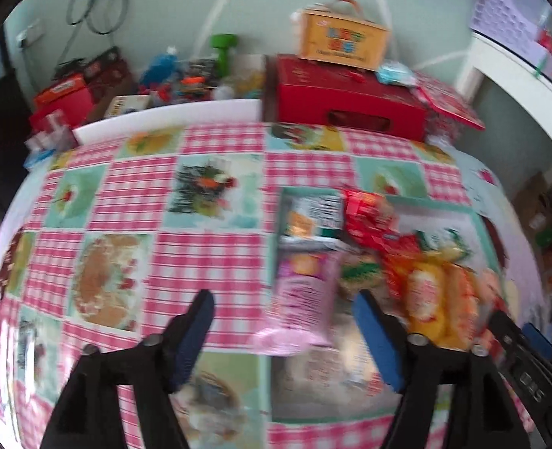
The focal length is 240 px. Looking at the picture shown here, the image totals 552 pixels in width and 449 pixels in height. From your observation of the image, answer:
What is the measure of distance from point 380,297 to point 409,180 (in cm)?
19.5

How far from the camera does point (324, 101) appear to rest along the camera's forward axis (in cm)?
39.8

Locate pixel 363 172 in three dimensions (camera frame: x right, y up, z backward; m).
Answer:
(0.121, 0.072, -0.304)

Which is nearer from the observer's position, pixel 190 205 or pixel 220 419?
pixel 220 419

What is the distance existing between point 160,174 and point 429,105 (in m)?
0.581

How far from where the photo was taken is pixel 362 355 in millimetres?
165

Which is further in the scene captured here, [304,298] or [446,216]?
[446,216]

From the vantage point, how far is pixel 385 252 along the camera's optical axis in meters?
0.216

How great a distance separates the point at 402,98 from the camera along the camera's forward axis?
1.352 ft

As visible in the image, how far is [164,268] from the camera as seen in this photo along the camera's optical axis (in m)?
0.226

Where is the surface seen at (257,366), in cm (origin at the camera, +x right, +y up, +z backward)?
(-1.7, -12.5, -18.0)

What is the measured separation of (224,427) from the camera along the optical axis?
0.475ft

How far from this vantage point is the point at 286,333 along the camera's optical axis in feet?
0.481

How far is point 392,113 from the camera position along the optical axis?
0.408m

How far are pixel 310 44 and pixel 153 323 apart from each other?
59.5 centimetres

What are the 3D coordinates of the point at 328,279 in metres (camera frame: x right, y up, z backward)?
(0.042, -0.044, -0.182)

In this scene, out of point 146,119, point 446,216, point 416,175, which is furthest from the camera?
point 146,119

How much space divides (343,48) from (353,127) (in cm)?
22.0

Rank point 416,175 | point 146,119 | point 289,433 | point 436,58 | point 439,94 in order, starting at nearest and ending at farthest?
point 289,433 < point 416,175 < point 146,119 < point 439,94 < point 436,58

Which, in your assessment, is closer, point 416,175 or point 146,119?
point 416,175

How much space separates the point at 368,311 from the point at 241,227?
0.190 meters

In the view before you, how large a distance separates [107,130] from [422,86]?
70.1cm

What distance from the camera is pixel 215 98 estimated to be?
0.404 metres
